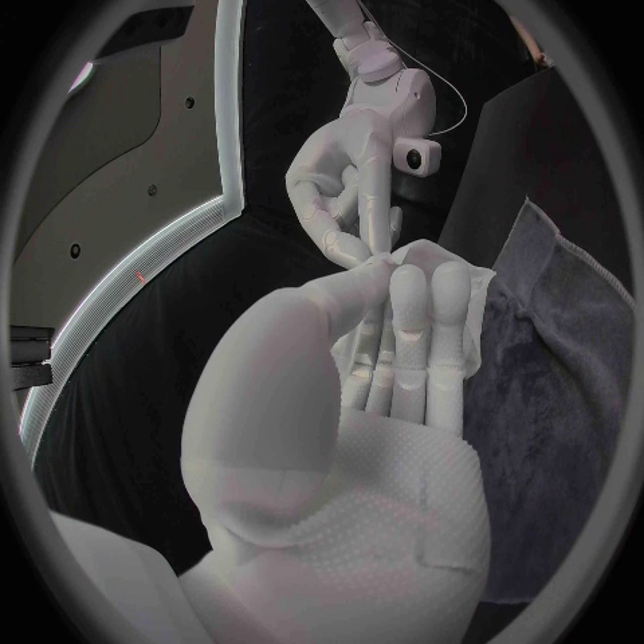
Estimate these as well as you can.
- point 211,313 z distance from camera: 88.6 centimeters.
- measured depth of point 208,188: 113.8 centimeters.
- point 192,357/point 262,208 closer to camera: Point 192,357.
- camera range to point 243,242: 122.9 centimeters.
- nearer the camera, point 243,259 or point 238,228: Point 243,259.
